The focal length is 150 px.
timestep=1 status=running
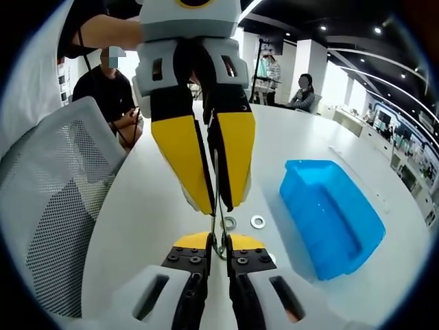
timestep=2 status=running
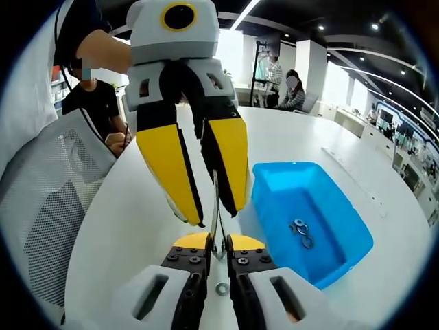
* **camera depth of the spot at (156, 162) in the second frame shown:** 6.2 cm
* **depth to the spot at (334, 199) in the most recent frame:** 15.8 cm
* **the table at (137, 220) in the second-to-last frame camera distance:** 15.1 cm
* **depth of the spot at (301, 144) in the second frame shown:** 37.8 cm
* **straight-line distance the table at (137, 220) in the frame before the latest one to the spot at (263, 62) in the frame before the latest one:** 200.9 cm
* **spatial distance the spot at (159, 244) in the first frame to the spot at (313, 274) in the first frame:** 17.8 cm
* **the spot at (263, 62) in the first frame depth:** 143.2 cm
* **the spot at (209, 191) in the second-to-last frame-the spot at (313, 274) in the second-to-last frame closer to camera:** The spot at (209, 191) in the second-to-last frame
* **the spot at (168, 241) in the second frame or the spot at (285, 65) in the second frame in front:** The spot at (168, 241) in the second frame
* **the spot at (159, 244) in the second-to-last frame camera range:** 13.1 cm
